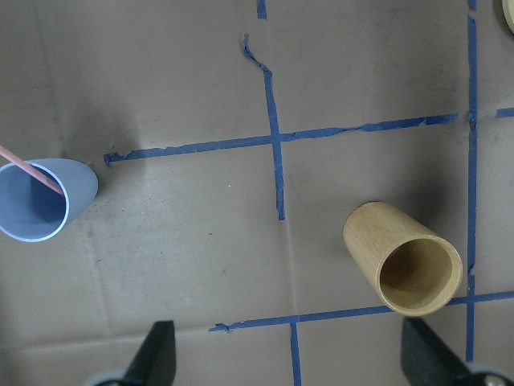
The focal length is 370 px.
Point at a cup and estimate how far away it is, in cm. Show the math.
Position in the image: (35, 201)
Edges: (33, 242), (50, 158)
Size in pixels = √((50 - 33)² + (242 - 158)²) = 86 px
Real size ≈ 8.5 cm
Distance from the camera = focal length · real size / size in pixels = 370 · 8.5 / 86 = 36.6 cm
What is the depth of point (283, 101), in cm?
43.3
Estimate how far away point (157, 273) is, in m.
0.476
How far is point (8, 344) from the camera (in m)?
0.496
